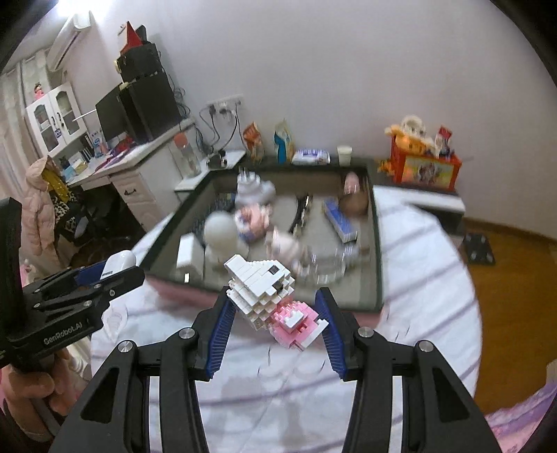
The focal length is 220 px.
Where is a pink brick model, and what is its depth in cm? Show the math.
Pixel: (261, 286)
Edge pixels: (248, 321), (294, 278)
Size in pixels = √((294 - 248)² + (321 - 278)²) = 63 px
Real size ≈ 3.0 cm
Depth = focal length · real size / size in pixels = 220 · 3.0 / 63 = 10.5 cm
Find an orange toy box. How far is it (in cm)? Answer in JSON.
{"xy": [413, 169], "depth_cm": 75.9}
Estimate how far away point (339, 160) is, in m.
0.99
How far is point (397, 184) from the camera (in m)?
0.83
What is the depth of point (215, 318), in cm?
8.6
